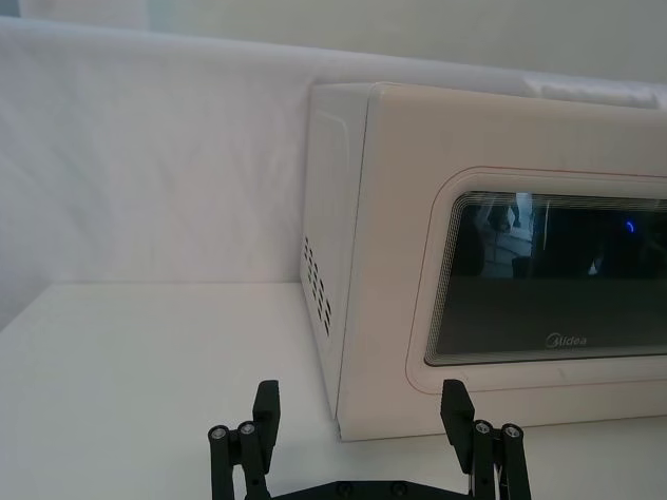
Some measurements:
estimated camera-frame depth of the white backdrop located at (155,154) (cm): 49
